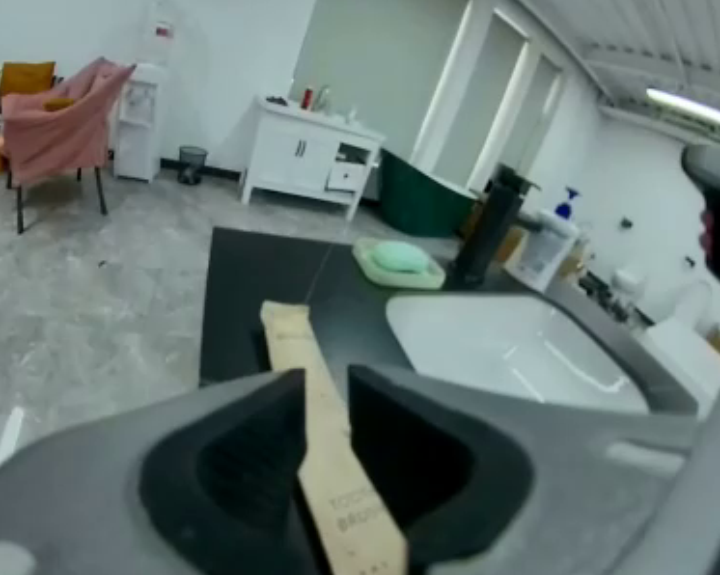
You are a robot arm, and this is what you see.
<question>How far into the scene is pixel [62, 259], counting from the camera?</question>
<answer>905 mm.</answer>
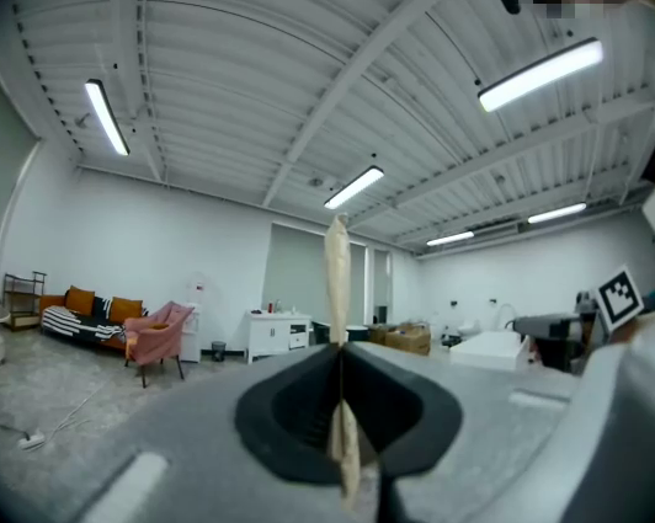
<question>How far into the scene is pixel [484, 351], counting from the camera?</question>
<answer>1505 mm.</answer>
